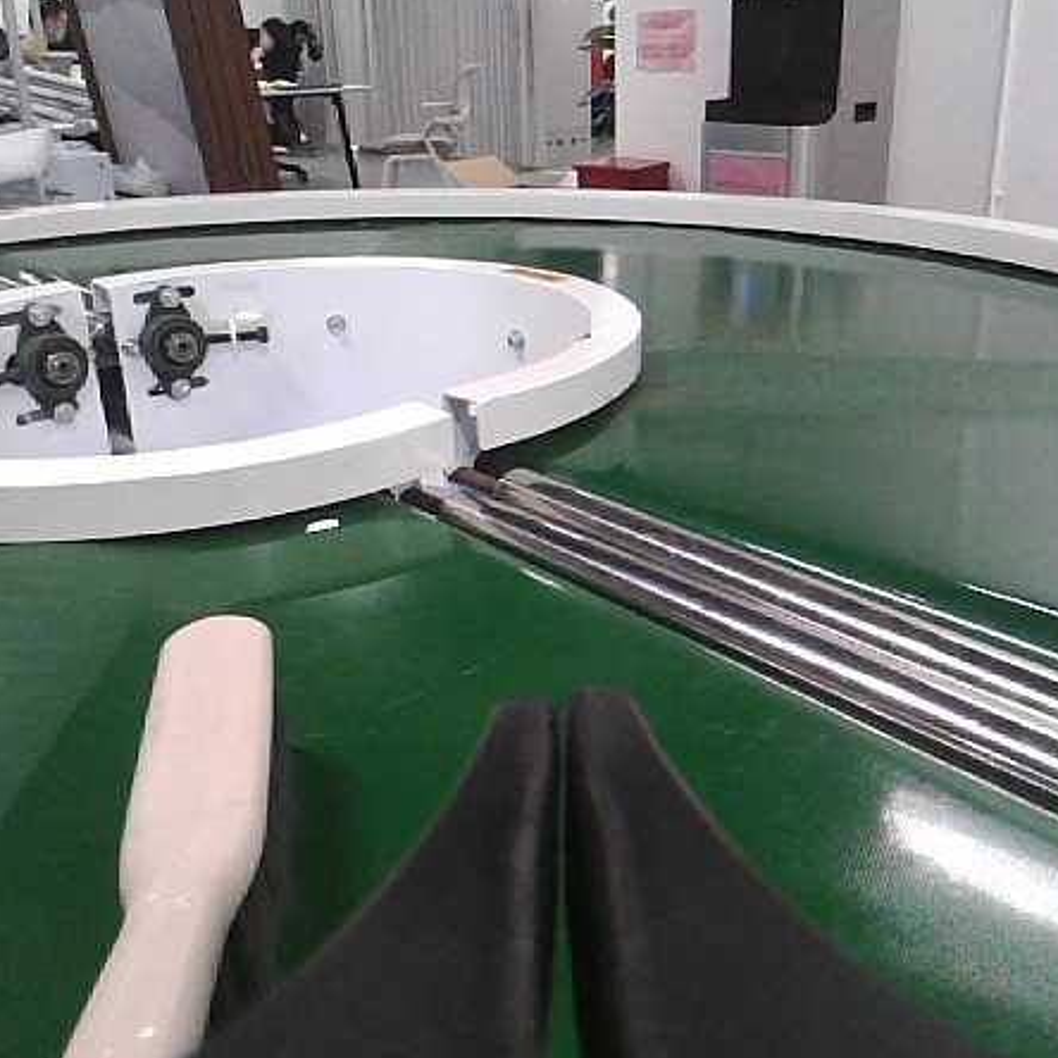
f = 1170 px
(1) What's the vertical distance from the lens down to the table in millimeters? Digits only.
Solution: 251
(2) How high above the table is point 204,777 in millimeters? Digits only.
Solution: 58
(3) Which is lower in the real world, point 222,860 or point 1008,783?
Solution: point 1008,783
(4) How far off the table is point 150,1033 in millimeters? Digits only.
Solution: 77
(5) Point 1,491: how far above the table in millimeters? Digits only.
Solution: 33
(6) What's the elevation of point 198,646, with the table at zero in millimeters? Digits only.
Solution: 58
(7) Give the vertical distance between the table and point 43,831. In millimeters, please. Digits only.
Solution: 0
